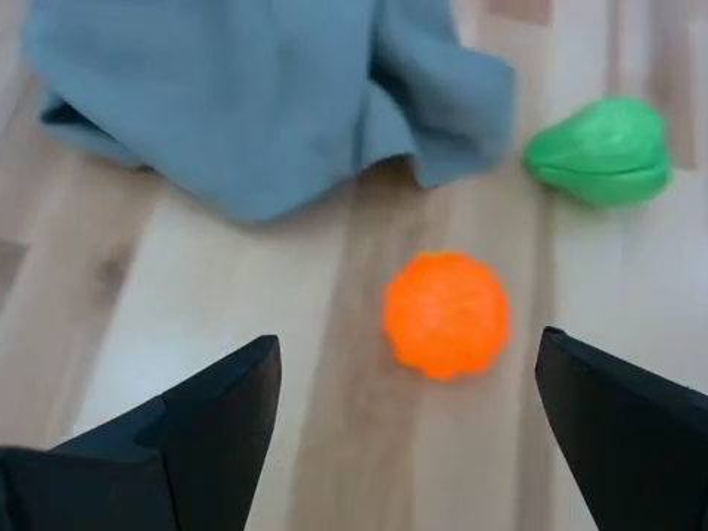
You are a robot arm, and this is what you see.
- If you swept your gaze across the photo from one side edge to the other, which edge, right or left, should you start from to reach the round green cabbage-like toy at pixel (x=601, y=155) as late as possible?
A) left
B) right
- A
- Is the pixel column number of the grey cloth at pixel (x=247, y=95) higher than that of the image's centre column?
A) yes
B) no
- B
